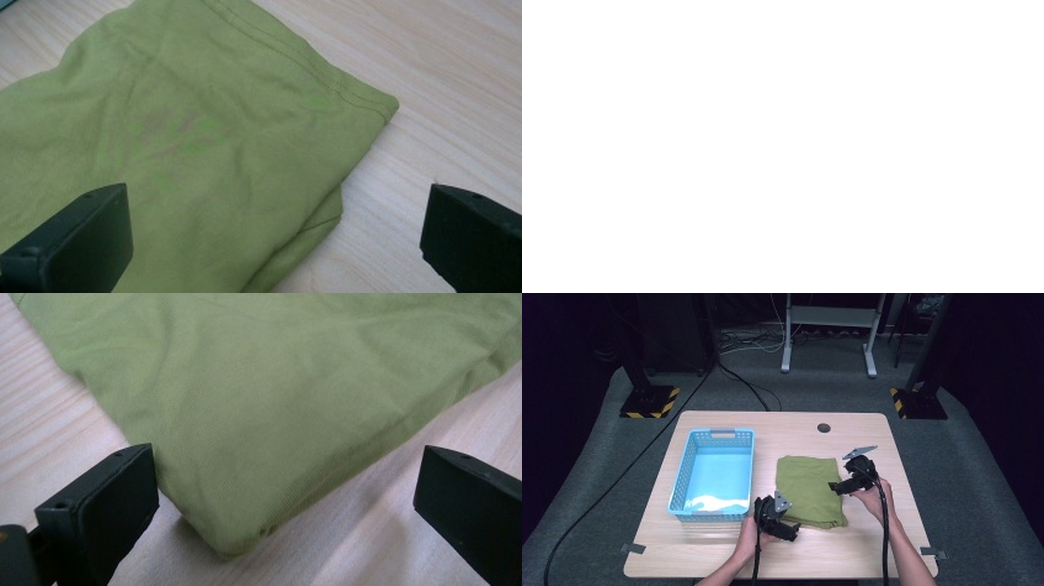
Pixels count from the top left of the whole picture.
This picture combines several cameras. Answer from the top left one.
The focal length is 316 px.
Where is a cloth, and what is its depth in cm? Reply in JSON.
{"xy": [181, 157], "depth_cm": 17.5}
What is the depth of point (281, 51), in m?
0.19
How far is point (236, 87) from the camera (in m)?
0.19
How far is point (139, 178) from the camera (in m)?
0.17
